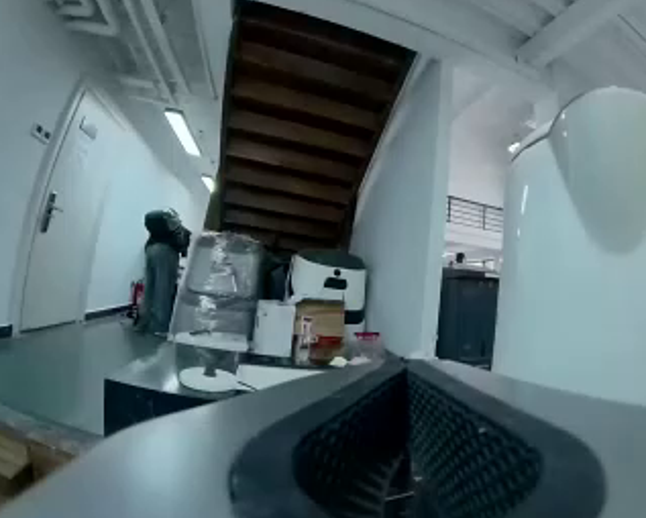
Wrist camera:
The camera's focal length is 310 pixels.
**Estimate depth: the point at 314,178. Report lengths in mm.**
Roughly 2971 millimeters.

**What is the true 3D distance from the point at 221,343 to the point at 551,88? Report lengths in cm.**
The distance is about 275.9 centimeters.

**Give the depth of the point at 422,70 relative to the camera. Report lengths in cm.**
196.6 centimeters.

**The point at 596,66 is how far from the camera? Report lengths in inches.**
56.3 inches from the camera.

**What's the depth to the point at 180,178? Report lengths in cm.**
547.9 centimeters from the camera.

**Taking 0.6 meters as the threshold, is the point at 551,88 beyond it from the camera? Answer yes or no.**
Yes.

